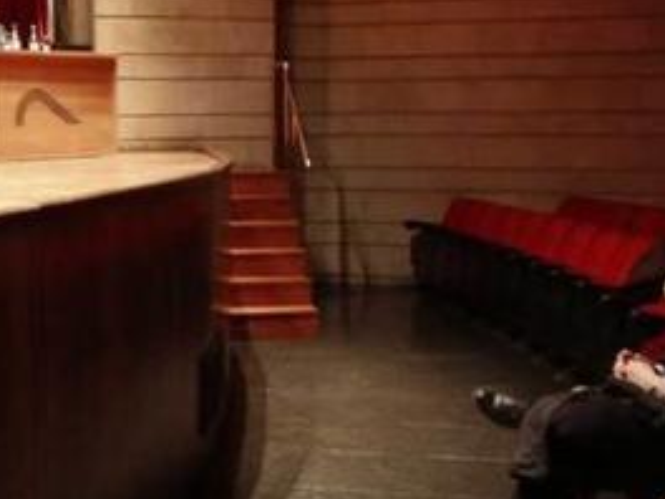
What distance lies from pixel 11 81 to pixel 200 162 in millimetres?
1399

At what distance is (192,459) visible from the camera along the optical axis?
4332mm

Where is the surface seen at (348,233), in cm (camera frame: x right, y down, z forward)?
(12, -13, 1083)

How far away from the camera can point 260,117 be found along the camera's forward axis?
955 centimetres

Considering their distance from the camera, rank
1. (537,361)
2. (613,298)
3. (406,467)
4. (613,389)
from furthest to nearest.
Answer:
1. (537,361)
2. (613,298)
3. (406,467)
4. (613,389)

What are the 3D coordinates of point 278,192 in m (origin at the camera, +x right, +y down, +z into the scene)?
(-0.38, -0.38, 8.82)

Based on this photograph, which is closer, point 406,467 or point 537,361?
point 406,467

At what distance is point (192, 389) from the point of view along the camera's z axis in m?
4.45

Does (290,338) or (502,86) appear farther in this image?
(502,86)

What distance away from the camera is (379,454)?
5026 mm

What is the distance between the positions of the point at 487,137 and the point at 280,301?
10.5ft

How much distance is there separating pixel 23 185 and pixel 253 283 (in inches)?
145

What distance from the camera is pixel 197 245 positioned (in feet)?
15.8

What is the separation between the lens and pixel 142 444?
12.2 ft

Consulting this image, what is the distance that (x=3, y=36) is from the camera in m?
7.68

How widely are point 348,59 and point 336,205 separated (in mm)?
1193

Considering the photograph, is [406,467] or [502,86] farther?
[502,86]

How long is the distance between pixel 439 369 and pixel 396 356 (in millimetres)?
415

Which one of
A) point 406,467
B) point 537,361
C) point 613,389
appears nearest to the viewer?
point 613,389

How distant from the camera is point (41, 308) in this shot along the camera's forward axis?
295 cm

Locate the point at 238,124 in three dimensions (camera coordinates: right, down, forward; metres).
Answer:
(-0.70, -0.91, 9.49)

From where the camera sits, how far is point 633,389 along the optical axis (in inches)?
137

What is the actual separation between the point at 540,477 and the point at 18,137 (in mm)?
4151
